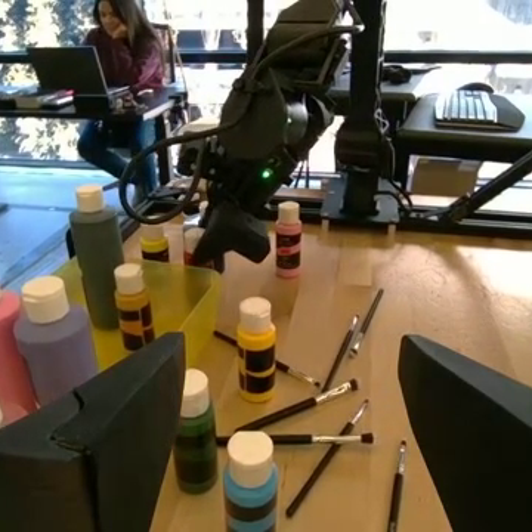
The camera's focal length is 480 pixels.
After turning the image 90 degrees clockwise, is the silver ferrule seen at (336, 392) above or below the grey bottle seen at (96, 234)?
below
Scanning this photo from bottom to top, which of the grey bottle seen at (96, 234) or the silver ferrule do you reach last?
the grey bottle
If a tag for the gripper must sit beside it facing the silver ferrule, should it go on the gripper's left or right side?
right
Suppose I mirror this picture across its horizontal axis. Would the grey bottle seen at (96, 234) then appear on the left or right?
left
